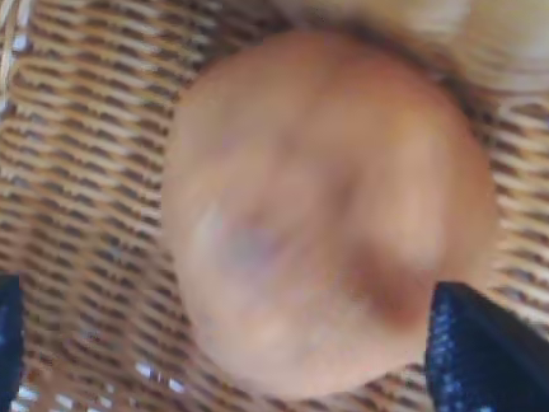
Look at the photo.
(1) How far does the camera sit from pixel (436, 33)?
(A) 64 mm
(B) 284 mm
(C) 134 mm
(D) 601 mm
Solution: C
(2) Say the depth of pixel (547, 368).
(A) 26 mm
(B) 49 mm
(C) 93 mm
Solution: C
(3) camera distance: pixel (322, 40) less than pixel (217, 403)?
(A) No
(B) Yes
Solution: B
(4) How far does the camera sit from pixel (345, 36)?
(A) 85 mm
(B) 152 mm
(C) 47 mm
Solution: B
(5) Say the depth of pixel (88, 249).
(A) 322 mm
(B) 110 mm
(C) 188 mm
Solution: C
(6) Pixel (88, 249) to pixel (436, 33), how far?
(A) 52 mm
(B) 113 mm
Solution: B
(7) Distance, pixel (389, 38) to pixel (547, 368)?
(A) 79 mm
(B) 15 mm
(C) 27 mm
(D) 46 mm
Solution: A
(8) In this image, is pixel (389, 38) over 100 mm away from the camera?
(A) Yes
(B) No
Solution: A
